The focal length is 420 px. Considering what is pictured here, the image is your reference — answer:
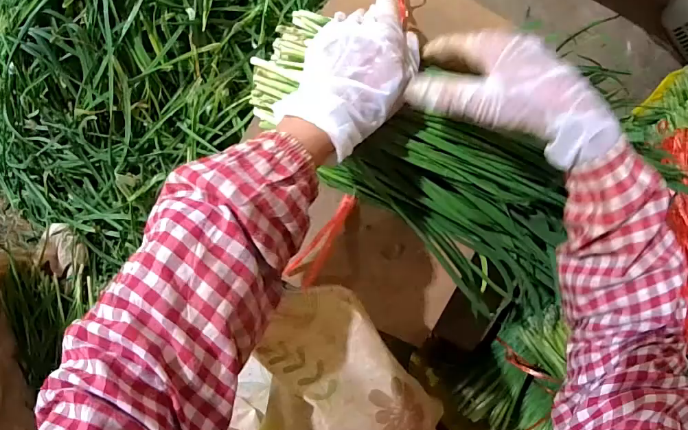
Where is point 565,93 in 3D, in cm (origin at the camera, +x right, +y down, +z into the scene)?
(13.8, -7.3, 22.8)

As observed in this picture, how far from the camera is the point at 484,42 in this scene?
0.26 m

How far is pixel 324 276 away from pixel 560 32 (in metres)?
0.67

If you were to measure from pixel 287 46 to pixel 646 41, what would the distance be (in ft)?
2.79

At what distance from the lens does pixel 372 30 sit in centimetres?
31.3

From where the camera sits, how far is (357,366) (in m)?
0.30

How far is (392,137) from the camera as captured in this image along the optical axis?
1.119 ft

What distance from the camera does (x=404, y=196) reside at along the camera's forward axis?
1.265 feet

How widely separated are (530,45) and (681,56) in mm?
885

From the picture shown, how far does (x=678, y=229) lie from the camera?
17.42 inches

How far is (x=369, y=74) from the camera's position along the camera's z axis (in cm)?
29.9

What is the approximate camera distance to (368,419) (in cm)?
27.2

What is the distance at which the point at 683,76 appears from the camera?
654 millimetres

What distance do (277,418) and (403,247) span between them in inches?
8.23

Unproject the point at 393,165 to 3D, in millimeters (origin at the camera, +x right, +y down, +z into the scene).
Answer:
(43, -43, 365)

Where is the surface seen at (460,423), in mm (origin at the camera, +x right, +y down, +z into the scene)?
(218, 412, 727)

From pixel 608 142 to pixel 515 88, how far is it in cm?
7.0
